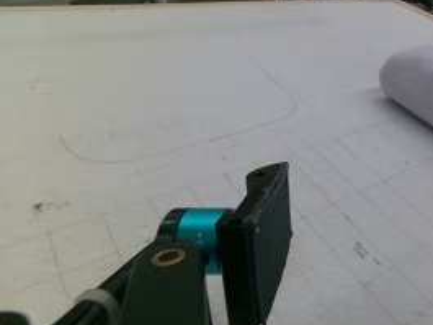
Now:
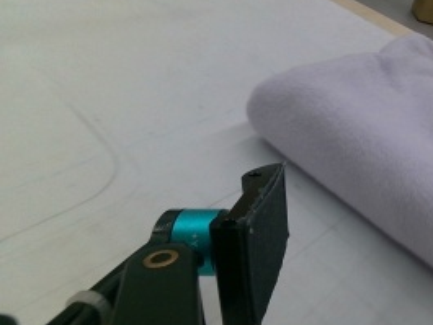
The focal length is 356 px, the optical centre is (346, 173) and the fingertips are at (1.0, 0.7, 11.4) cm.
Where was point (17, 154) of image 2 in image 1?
[238, 92]
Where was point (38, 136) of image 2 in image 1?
[246, 84]
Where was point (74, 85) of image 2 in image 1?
[259, 59]
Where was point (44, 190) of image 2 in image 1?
[257, 111]
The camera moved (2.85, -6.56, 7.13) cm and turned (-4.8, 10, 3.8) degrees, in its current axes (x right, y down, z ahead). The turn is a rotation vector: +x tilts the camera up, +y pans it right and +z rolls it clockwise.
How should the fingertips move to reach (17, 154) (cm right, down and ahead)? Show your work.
Same point in image 1: (238, 92)
Lens distortion: small
Without the rotation = (238, 92) rotated by (4.8, -10, -3.8) degrees = (155, 63)
Disparity in x = 155 − 17 = 138 px
Pixels from centre = 155 − 346 = -191 px
Depth = (focal length × move right − pixels from centre × move ahead) ÷ disparity = (356 × 2.85 − (-191) × 7.13) ÷ 138 = (1014.6 − (-1361.83)) ÷ 138 = 2376.43 ÷ 138 = 17.2 cm
Right of the camera ≈ -16.1 cm
Down from the camera ≈ -0.9 cm
From the fingertips = (right, down, depth) − fingertips = (-16.1, -0.9, 17.2) − (1.0, 0.7, 11.4) = (-17.1, -1.6, 5.8) cm
Between the fingers? no
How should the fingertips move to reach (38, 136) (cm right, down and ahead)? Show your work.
Same point in image 1: (246, 84)
Lens distortion: small
Without the rotation = (246, 84) rotated by (4.8, -10, -3.8) degrees = (164, 54)
Disparity in x = 164 − 38 = 126 px
Pixels from centre = 164 − 346 = -182 px
Depth = (focal length × move right − pixels from centre × move ahead) ÷ disparity = (356 × 2.85 − (-182) × 7.13) ÷ 126 = (1014.6 − (-1297.66)) ÷ 126 = 2312.26 ÷ 126 = 18.4 cm
Right of the camera ≈ -16.1 cm
Down from the camera ≈ -1.9 cm
From the fingertips = (right, down, depth) − fingertips = (-16.1, -1.9, 18.4) − (1.0, 0.7, 11.4) = (-17.1, -2.6, 7.0) cm
Between the fingers? no
